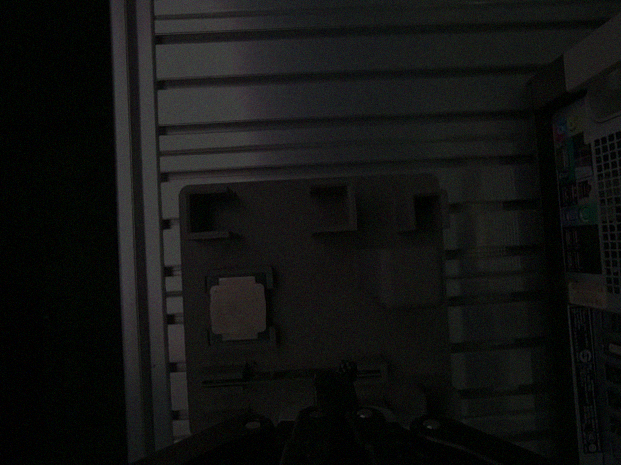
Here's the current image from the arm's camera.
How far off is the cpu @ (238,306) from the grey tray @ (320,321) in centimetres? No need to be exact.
7
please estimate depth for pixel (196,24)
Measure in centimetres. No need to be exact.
33
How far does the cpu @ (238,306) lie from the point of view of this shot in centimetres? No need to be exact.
30
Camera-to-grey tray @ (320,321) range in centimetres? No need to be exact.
32
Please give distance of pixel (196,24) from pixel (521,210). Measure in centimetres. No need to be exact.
33
